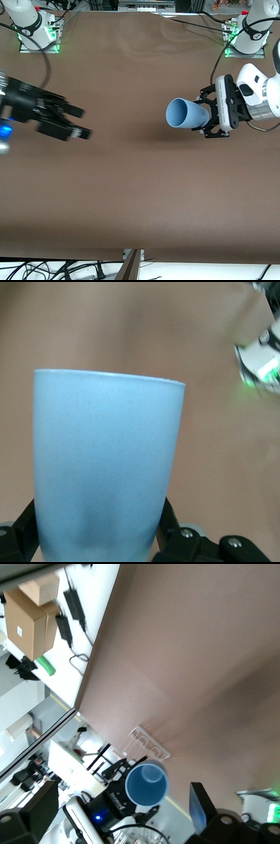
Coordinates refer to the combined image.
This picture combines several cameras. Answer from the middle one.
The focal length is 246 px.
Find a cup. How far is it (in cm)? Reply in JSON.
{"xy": [107, 467], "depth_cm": 9.6}
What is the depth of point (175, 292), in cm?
105.9
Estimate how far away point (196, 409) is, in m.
0.73
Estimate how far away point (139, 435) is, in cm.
9.6
